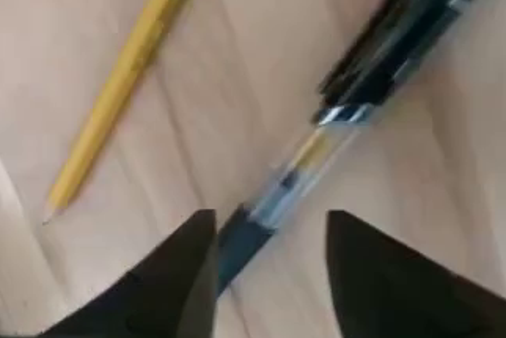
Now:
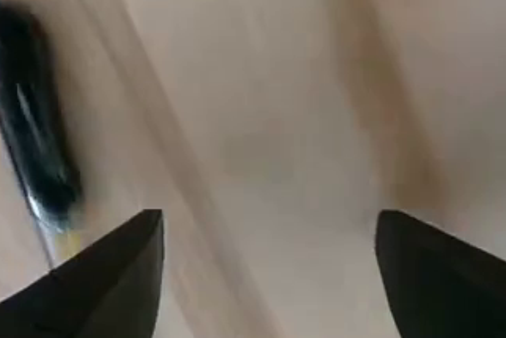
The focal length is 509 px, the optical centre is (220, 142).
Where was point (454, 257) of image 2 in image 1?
on the gripper
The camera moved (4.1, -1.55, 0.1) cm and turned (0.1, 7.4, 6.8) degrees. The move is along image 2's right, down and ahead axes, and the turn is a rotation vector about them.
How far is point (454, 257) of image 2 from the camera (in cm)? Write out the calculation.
Match in image 1: it moves with the camera, so can't triangulate
Estimated depth ≈ 8.0 cm
